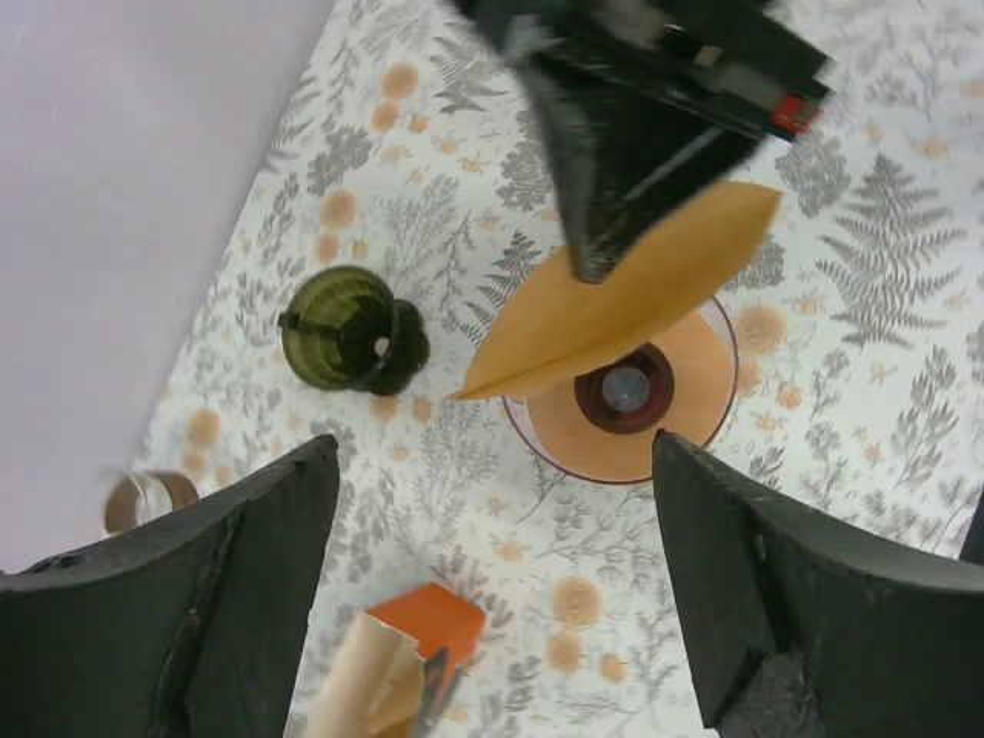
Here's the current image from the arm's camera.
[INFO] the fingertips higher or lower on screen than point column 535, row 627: higher
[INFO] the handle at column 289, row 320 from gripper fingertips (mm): 406
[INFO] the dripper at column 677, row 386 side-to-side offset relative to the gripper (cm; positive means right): 11
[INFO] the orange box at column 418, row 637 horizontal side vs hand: left
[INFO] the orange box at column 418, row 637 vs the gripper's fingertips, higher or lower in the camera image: lower
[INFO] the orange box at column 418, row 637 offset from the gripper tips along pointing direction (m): 0.04
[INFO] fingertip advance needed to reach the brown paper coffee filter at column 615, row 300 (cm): 8
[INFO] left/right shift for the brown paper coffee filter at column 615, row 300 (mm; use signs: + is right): 45
